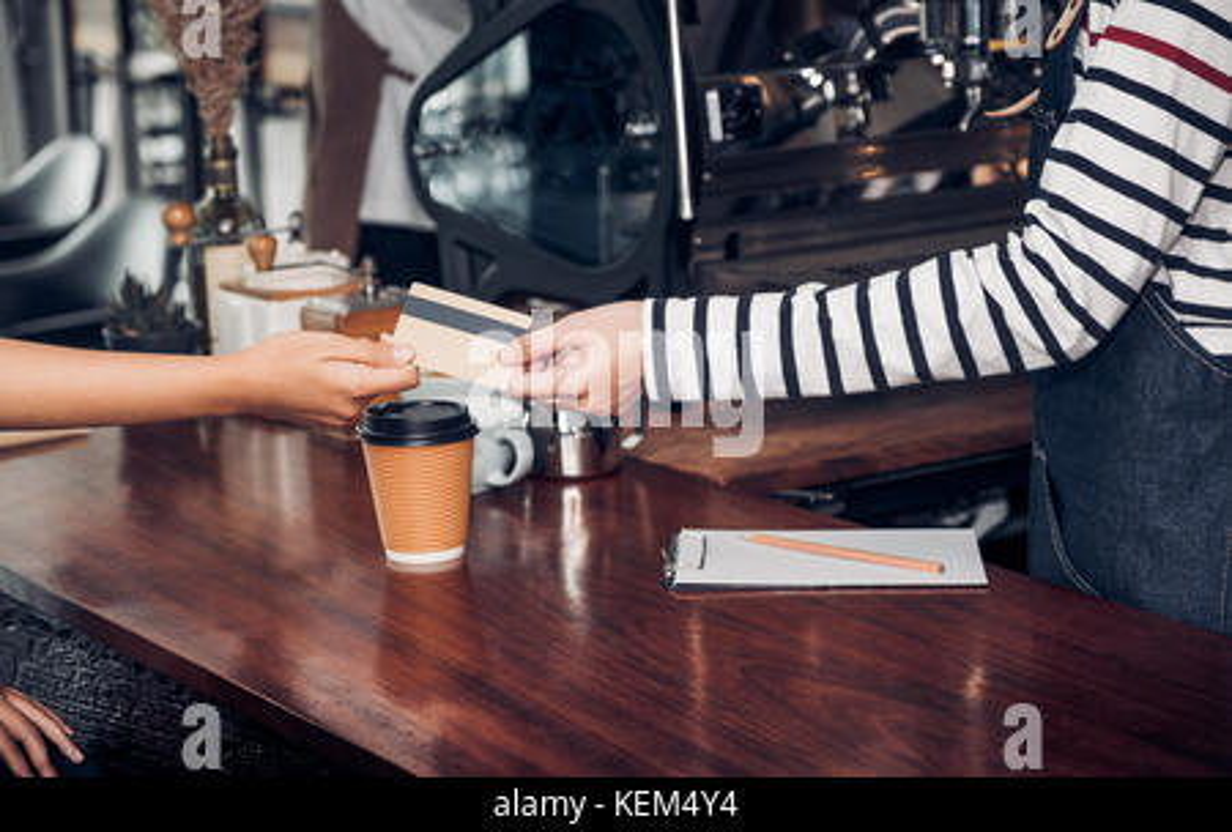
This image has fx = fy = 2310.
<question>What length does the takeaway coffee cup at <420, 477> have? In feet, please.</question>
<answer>Somewhere around 0.4 feet.</answer>
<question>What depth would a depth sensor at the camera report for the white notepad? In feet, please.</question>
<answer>It's about 5.0 feet away.</answer>
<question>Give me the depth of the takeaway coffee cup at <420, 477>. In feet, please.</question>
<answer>It's about 5.0 feet away.</answer>
